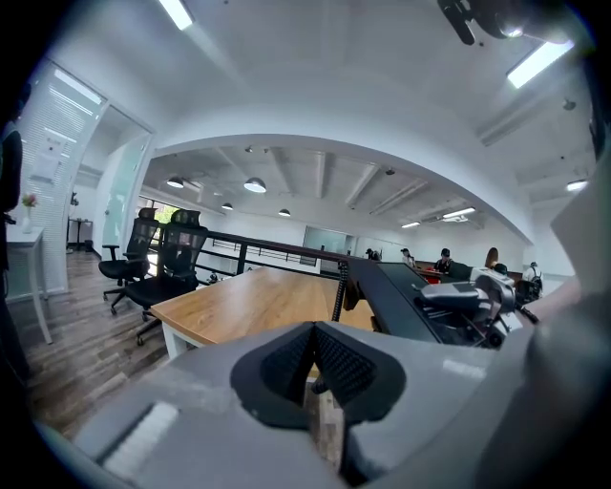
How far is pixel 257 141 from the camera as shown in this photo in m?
1.533

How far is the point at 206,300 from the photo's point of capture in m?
0.464

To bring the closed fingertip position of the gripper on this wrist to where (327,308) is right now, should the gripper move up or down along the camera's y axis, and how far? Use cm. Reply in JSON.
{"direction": "down", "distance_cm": 23.1}

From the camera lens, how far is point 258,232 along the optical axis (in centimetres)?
599.1

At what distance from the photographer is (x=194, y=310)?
0.378 metres

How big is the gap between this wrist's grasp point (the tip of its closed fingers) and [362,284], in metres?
0.116

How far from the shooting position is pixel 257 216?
6.035 meters

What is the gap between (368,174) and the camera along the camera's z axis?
12.554ft

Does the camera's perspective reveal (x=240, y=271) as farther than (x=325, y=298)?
Yes

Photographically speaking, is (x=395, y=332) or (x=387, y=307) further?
(x=387, y=307)

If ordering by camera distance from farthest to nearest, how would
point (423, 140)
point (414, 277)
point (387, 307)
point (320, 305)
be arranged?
point (423, 140), point (320, 305), point (414, 277), point (387, 307)

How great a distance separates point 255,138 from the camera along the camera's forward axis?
1457 millimetres

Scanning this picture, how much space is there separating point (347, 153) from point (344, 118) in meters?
0.444

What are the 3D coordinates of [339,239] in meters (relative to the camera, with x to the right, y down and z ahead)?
(1.325, -0.333, 6.083)

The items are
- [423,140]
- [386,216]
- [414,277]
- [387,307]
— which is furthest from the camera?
[386,216]

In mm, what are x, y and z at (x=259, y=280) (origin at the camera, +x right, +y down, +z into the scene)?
(-304, 206, 851)

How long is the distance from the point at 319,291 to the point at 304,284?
14.6 centimetres

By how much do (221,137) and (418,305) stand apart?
233.8cm

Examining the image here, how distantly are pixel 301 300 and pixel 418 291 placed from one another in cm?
57.2

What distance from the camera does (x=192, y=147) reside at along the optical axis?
1595 mm

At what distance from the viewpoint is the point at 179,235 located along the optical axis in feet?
3.832

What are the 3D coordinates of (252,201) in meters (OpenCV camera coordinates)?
(-2.533, -2.044, 6.134)

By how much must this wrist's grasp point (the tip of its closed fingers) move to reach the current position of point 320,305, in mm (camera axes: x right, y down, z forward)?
(48, 224, 547)

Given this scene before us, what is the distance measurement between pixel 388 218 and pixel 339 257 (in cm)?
572.0

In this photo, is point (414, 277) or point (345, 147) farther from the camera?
point (345, 147)

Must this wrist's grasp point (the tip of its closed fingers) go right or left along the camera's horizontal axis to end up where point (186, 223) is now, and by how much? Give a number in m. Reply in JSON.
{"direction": "left", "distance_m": 1.240}

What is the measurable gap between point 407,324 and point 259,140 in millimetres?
2105
